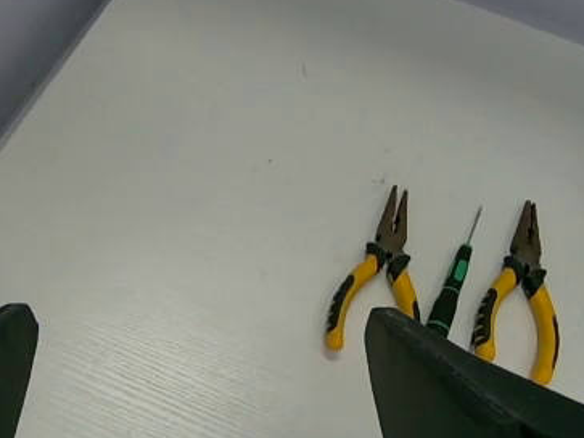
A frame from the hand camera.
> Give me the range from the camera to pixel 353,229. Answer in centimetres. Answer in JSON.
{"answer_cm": 49.9}
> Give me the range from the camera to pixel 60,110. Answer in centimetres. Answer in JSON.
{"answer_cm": 49.9}
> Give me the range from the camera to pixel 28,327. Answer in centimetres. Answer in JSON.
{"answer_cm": 14.1}
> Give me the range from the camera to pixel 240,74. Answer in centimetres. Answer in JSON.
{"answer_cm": 56.8}
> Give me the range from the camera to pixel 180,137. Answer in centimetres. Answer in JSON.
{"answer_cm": 51.1}
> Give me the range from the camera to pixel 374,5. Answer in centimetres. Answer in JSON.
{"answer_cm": 66.9}
